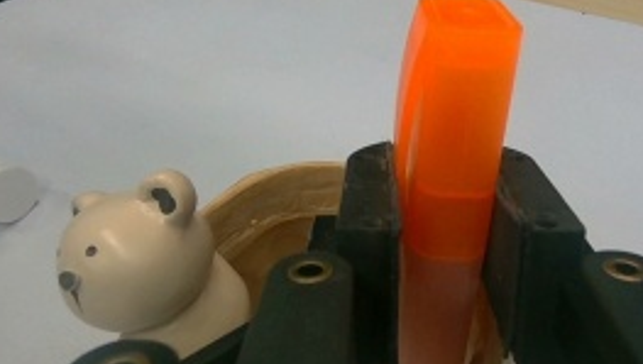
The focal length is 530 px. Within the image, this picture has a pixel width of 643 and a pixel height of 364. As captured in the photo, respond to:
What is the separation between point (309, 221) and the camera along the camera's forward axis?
134mm

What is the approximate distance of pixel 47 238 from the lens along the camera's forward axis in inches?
9.59

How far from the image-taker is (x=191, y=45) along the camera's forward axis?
354 millimetres

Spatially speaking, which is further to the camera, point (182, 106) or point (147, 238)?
point (182, 106)

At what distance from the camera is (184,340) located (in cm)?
9.5

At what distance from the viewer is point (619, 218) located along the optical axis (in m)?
0.197

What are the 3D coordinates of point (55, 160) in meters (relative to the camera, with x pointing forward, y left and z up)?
(0.284, 0.132, 0.012)

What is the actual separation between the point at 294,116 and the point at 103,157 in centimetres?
9.7

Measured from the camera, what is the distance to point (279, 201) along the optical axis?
137mm

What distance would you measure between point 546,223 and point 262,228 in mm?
83

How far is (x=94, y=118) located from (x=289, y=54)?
115 mm

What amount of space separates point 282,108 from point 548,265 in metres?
0.232

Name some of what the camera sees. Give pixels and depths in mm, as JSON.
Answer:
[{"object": "orange highlighter", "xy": [458, 111], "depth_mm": 66}, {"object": "tan cup", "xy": [275, 194], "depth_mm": 135}]

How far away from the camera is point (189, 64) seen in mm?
335

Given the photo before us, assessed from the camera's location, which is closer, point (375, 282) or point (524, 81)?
point (375, 282)

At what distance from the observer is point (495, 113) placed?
6.6 cm

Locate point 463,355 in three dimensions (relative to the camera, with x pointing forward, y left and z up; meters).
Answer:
(0.086, -0.023, -0.028)

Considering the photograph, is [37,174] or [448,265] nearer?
[448,265]
